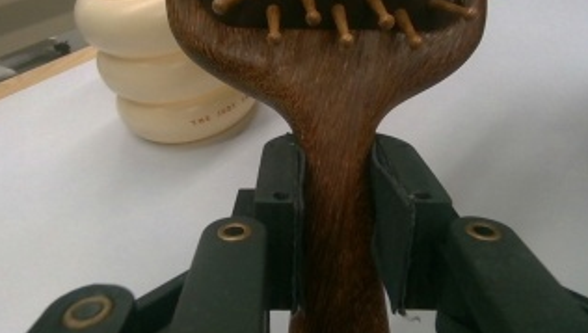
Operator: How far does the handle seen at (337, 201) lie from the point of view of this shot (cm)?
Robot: 8
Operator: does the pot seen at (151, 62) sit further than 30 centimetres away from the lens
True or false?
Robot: False
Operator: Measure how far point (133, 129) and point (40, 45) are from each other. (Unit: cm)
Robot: 126
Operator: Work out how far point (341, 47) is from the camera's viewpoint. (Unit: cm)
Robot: 8
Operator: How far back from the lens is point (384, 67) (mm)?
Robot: 84
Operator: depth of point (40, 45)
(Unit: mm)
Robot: 1258
